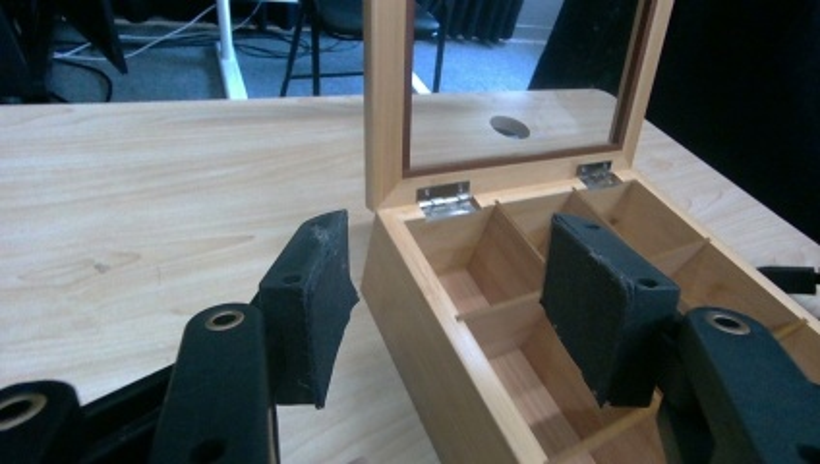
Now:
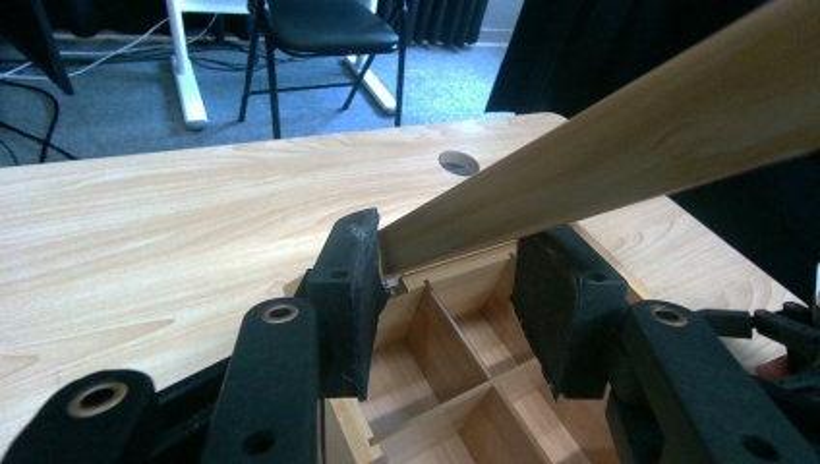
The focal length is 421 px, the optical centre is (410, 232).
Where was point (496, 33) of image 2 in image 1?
[530, 30]
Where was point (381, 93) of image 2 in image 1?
[417, 83]
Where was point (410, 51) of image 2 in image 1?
[446, 44]
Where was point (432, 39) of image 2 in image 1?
[467, 34]
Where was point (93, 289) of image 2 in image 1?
[183, 205]
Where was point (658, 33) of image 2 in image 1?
[703, 26]
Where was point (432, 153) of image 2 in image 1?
[483, 117]
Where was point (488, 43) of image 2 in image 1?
[522, 39]
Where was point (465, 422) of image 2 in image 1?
[529, 335]
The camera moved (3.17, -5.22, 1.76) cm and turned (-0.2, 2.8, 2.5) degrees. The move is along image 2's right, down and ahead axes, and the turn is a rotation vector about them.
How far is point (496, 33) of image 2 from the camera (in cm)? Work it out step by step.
Match in image 1: (530, 30)
Lens distortion: small
With the camera's turn undone = (530, 30) rotated by (0.2, -2.8, -2.5) degrees = (499, 26)
Disparity in y = 26 - 33 = -7 px, too small to triangulate
Depth by eye ≈ 250.3 cm
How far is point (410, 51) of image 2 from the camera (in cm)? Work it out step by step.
Match in image 1: (446, 44)
Lens distortion: small
With the camera's turn undone = (446, 44) rotated by (0.2, -2.8, -2.5) degrees = (417, 42)
Disparity in y = 42 - 51 = -9 px, too small to triangulate
Depth by eye ≈ 221.4 cm
